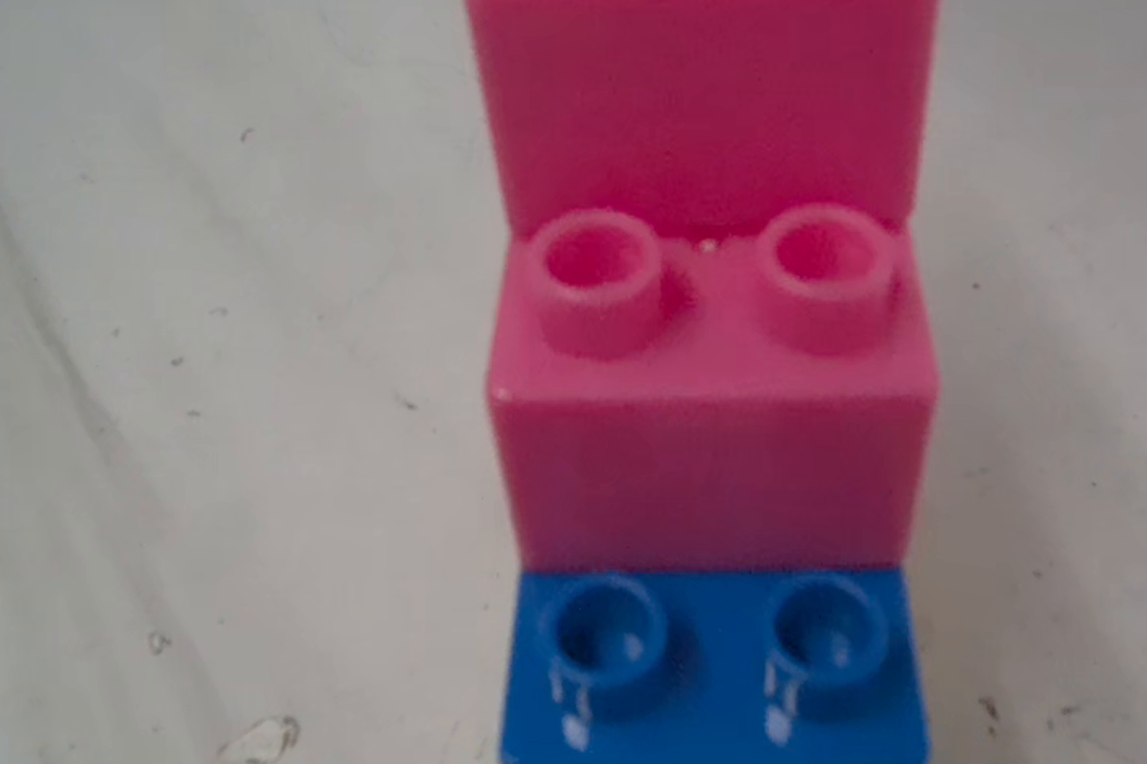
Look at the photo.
What's the actual width across the pink plastic cube at column 709, row 378 in centimeters?
roughly 3.1 cm
Please determine how far apart the blue cube at column 709, row 737 and the pink plastic cube at column 709, row 378 are. I need it in centimeters.
roughly 2.5 cm
